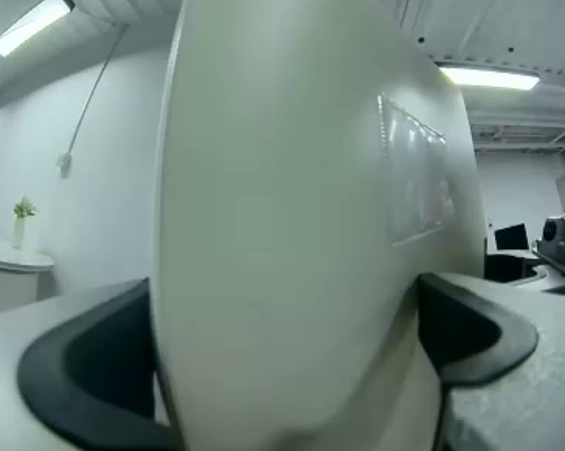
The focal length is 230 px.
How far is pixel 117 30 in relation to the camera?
1336mm

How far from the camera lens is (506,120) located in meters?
2.710

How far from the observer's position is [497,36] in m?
1.263

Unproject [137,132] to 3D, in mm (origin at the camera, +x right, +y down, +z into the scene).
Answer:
(-837, -489, 1146)

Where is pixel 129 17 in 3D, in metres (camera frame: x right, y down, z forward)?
(-1.332, -1.623, 1.259)

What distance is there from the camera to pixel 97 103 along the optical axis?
4.064ft

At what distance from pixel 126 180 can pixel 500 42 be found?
3.457 metres

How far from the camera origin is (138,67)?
4.012 ft

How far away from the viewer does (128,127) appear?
116.2 cm

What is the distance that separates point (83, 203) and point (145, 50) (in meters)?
1.136

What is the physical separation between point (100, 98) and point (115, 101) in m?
0.192

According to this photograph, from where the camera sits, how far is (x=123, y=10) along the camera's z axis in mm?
1174

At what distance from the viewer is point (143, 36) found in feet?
4.162

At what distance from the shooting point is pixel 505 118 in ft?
8.877

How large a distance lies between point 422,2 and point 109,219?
2.718 m

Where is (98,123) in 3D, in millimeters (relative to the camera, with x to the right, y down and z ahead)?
(-1209, -592, 1205)
